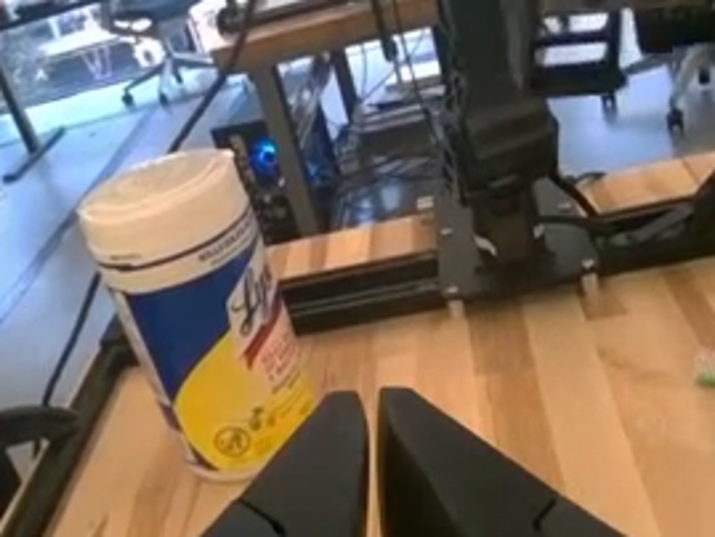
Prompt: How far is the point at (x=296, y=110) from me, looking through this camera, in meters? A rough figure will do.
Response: 2.62

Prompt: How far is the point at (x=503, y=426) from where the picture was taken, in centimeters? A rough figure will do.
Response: 58

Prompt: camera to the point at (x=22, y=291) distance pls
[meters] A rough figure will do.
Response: 3.27

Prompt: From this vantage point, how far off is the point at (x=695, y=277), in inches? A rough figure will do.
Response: 27

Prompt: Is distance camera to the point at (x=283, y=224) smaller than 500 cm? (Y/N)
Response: Y

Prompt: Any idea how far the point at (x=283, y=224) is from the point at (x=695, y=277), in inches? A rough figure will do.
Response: 74

